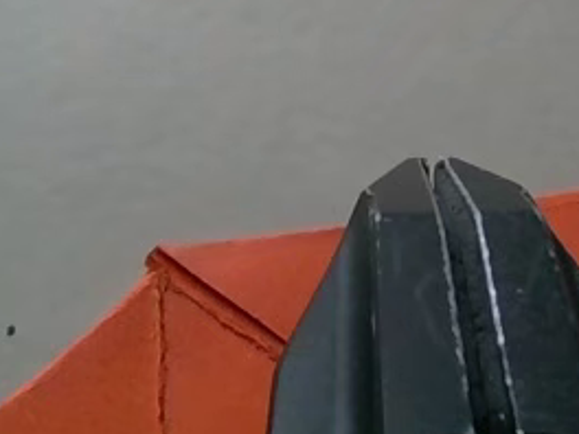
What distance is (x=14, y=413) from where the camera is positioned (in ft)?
0.317

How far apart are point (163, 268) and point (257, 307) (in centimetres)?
1.3

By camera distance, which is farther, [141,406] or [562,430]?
[141,406]

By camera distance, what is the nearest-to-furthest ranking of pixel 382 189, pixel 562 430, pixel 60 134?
1. pixel 562 430
2. pixel 382 189
3. pixel 60 134

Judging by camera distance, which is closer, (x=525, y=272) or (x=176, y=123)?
(x=525, y=272)

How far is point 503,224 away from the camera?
72mm

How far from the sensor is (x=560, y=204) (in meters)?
0.106

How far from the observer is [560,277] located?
0.067 meters

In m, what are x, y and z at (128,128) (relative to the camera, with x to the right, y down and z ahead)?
(-0.020, -0.011, 0.111)

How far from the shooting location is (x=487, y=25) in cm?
11.7

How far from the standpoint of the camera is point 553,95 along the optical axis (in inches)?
4.38

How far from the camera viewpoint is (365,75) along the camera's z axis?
4.44 inches

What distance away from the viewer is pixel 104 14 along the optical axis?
0.119m

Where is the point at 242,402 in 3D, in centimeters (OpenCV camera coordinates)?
(-0.5, 2.0, 9.6)

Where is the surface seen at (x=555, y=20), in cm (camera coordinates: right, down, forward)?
(3.7, -2.8, 11.7)

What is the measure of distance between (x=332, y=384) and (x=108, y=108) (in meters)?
0.060

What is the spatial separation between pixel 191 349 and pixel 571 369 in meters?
0.049

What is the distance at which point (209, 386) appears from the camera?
9.7 cm

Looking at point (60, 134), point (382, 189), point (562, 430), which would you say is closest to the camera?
point (562, 430)
